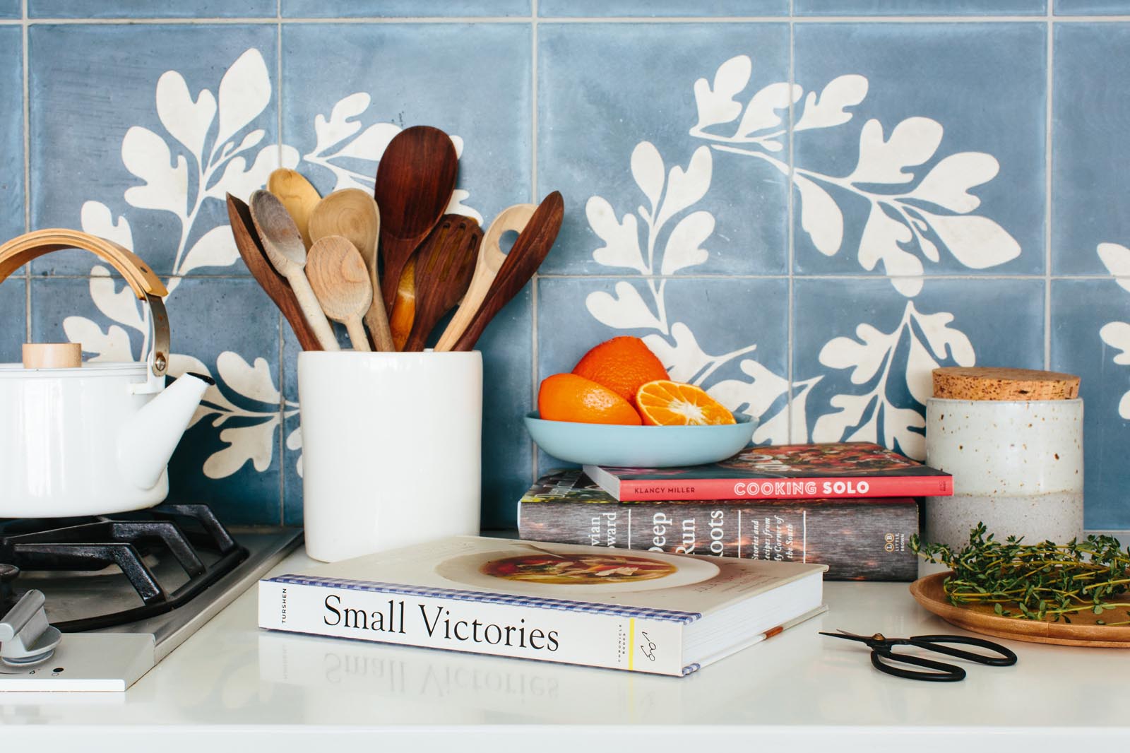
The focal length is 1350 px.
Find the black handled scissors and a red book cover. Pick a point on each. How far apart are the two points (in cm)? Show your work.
Black handled scissors: pixel (929, 643), depth ≈ 73.6 cm
Red book cover: pixel (781, 476), depth ≈ 88.5 cm
Difference in the image plane ≈ 9.8 cm
Depth difference = 88.5 - 73.6 = 14.9 cm
Distance = √(difference in the image plane² + depth difference²) = √(9.8² + 14.9²) = 17.8 cm
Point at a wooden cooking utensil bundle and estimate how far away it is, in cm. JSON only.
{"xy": [395, 241], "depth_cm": 102.0}
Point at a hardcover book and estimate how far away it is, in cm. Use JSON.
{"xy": [548, 604], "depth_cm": 72.6}
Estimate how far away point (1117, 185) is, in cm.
104.3
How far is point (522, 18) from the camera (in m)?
1.04
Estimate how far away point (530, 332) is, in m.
1.05
